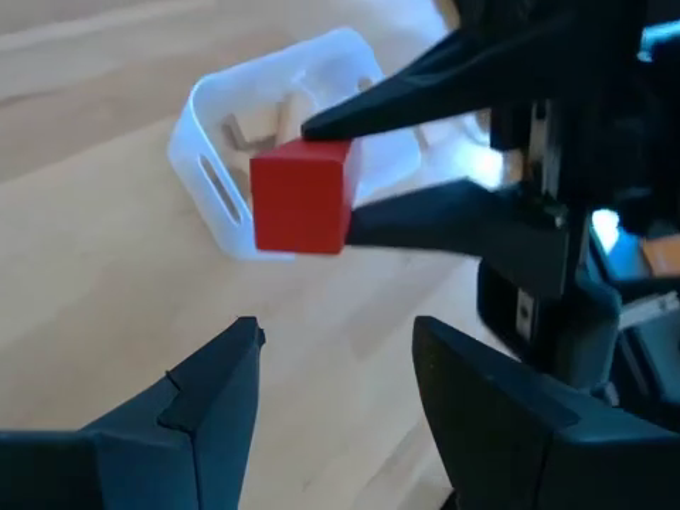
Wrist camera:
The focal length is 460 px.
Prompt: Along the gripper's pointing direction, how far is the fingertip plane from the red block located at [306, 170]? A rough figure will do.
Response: 27 millimetres

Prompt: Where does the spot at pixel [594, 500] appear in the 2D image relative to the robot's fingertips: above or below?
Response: below

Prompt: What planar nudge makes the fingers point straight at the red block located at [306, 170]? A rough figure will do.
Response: left by 5 millimetres; up by 36 millimetres

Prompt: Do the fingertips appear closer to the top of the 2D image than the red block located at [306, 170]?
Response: no

